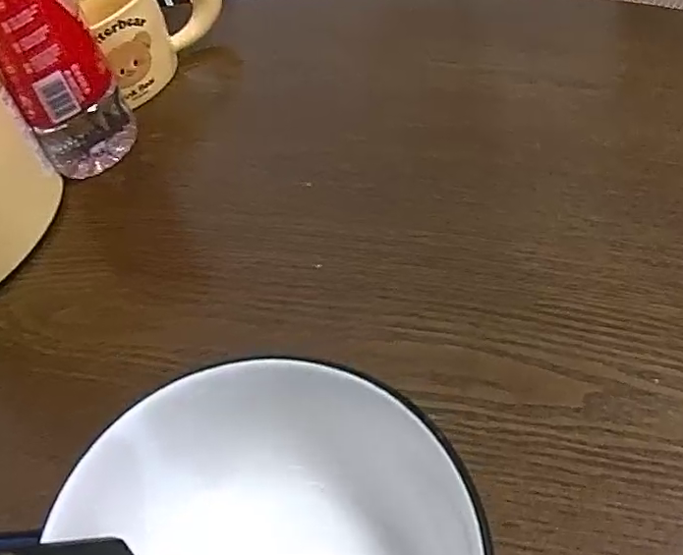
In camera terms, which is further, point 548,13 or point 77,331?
point 548,13

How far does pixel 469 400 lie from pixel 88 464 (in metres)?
0.180

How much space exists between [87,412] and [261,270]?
0.374 ft

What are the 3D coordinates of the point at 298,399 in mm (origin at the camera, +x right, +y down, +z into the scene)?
(-10, 27, 163)

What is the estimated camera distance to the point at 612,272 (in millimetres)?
327

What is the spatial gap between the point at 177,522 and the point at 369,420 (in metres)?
0.056

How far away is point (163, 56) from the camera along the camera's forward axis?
0.531 m

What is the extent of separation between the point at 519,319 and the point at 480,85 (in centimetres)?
19.3

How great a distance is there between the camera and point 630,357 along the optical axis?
29.5 cm

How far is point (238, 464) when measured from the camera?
6.68 inches

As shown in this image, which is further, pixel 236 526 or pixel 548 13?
pixel 548 13

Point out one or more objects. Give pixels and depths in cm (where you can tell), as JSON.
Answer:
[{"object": "table", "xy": [657, 245], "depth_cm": 33.3}, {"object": "yellow mug", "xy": [142, 38], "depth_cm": 50.5}, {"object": "clear plastic bottle", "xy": [38, 38]}]

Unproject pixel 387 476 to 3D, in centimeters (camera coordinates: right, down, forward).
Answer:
(1.0, 4.3, 15.3)

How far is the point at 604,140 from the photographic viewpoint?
15.46 inches

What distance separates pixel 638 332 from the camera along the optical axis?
0.302 meters

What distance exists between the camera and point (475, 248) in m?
0.356

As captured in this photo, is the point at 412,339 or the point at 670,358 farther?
the point at 412,339

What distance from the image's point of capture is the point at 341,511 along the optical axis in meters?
0.162
